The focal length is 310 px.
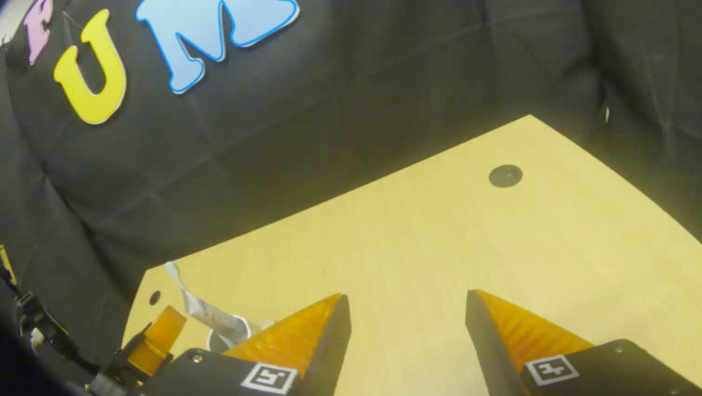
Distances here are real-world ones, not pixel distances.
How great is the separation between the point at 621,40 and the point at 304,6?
60.5cm

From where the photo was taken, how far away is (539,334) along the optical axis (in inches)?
3.43

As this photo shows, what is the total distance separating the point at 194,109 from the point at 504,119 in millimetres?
707

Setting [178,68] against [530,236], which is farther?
[178,68]

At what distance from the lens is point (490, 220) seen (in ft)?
1.328

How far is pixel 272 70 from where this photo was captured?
54.0 centimetres

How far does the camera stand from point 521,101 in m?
0.569

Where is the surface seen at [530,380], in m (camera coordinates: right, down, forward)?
(0.049, 0.061, 0.061)

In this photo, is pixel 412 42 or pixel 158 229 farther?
pixel 158 229

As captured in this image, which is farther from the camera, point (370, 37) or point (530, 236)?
point (370, 37)

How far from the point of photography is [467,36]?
49.5 centimetres

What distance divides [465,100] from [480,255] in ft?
1.286

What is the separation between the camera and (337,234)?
54.5 cm

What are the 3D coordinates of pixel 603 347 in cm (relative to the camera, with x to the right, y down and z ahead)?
(8.0, 5.8, 6.2)

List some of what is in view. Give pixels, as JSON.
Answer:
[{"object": "toothpaste tube", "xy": [197, 307]}]

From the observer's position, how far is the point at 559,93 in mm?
533

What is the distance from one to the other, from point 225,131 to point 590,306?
73.6 centimetres

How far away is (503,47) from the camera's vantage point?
1.632 feet
